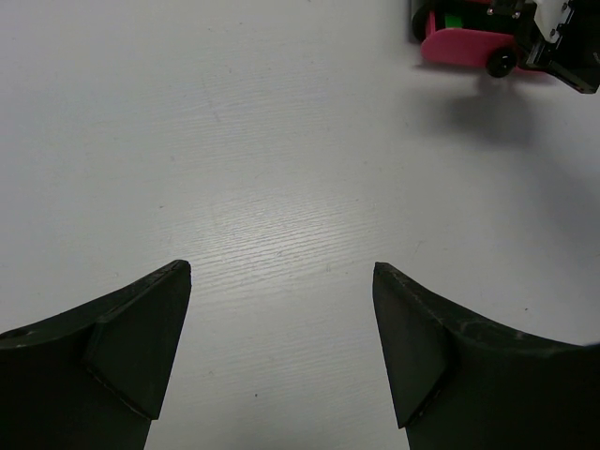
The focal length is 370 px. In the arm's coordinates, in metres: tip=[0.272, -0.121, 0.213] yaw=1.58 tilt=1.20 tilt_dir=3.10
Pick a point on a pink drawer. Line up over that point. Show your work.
Pink drawer: pixel (464, 47)
Where the gripper would land: (259, 313)
Offset right in the picture ≈ 0.207 m
Offset up in the picture ≈ 0.274 m
Picture right, in the arm's axes = (cos(yaw), sin(yaw)) = (cos(1.58), sin(1.58)) = (-0.009, 1.000)
Picture up, in the arm's axes = (-sin(yaw), cos(yaw)) = (-1.000, -0.009)
Move = offset right × picture right + offset up × picture up = 0.207 × (-0.009, 1.000) + 0.274 × (-1.000, -0.009) = (-0.276, 0.205) m
Goal = tip + move = (0.272, -0.121) + (-0.276, 0.205) = (-0.004, 0.084) m
Distance to move = √((-0.276)² + 0.205²) = 0.344 m
Lined up before the move (within 0.02 m)? 0.344 ≥ 0.02, so no
